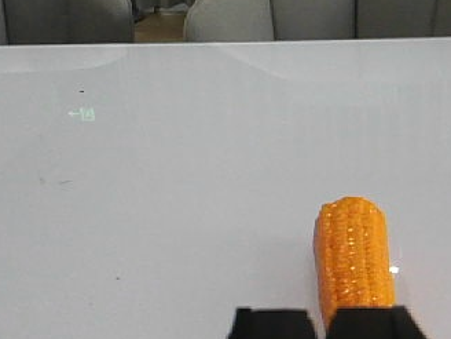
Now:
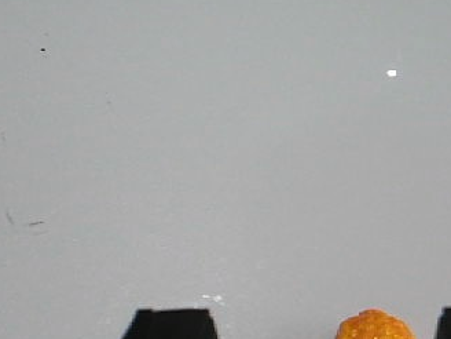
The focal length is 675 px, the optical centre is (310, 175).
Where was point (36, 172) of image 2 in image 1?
[66, 156]
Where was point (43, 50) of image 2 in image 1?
[81, 91]
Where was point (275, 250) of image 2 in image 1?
[270, 196]
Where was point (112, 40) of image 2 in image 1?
[139, 88]
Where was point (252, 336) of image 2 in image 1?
[246, 242]
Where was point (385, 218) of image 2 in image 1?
[366, 178]
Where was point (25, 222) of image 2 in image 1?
[54, 182]
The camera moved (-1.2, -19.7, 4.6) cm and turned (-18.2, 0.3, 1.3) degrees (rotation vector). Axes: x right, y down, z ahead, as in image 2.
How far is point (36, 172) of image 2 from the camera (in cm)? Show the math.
Same point in image 1: (66, 156)
Lens distortion: small
Corrected for the turn = (66, 156) rotated by (18.2, -0.3, -1.3) degrees = (44, -62)
Shift in y = -62 − 172 = -234 px
Pixels from centre = -62 − 175 = -237 px
Depth = (focal length × move down − pixels from centre × move ahead) / shift = (675 × (-19.7) − (-237) × 4.6) / (-234) = (-13297.5 − (-1090.2)) / (-234) = -12207.3 / (-234) = 52.2 cm
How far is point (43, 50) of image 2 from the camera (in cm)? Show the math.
Same point in image 1: (81, 91)
Lens distortion: small
Corrected for the turn = (81, 91) rotated by (18.2, -0.3, -1.3) degrees = (50, -138)
Shift in y = -138 − 50 = -188 px
Pixels from centre = -138 − 175 = -313 px
Depth = (focal length × move down − pixels from centre × move ahead) / shift = (675 × (-19.7) − (-313) × 4.6) / (-188) = (-13297.5 − (-1439.8)) / (-188) = -11857.7 / (-188) = 63.1 cm
